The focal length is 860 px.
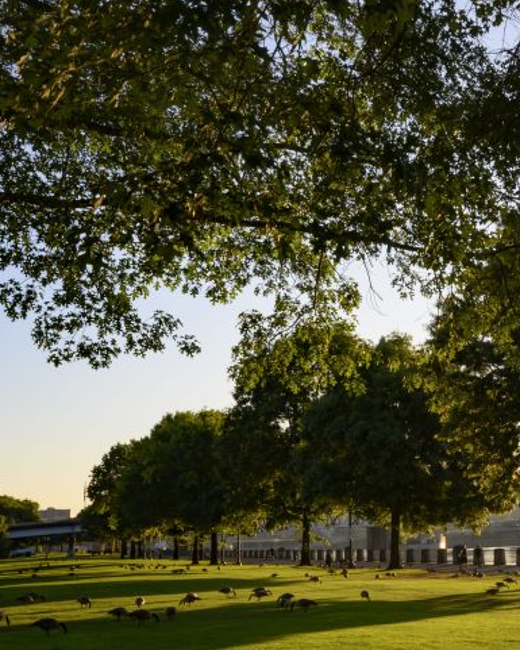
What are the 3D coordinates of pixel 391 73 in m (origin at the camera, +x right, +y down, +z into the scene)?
(1.79, -3.44, 11.86)

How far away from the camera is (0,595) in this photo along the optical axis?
40040 mm

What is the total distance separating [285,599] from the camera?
28.7m

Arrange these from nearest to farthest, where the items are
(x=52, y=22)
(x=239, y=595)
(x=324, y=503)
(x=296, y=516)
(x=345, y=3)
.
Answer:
1. (x=345, y=3)
2. (x=52, y=22)
3. (x=239, y=595)
4. (x=324, y=503)
5. (x=296, y=516)

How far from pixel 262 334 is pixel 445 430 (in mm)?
20389

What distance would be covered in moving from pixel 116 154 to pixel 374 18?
7.07 m

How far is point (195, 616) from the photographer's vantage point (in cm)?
2714

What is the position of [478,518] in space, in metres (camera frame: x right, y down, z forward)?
(13.00, 11.48, 51.11)

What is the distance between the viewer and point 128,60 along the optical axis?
957 cm

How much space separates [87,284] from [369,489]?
37322 mm

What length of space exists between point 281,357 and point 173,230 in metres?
6.90

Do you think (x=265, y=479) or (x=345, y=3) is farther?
(x=265, y=479)

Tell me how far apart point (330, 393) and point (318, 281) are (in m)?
38.2

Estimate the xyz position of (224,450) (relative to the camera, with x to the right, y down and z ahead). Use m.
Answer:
(-2.58, 9.22, 63.30)

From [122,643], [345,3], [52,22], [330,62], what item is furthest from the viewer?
[122,643]

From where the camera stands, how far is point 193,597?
101 feet

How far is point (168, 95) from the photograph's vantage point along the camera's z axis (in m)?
10.1

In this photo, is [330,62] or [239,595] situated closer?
[330,62]

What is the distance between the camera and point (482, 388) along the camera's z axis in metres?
32.7

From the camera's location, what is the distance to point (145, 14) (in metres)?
8.04

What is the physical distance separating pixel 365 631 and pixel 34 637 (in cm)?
863

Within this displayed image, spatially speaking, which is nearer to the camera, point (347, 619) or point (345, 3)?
point (345, 3)

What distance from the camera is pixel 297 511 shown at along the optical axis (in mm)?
65182
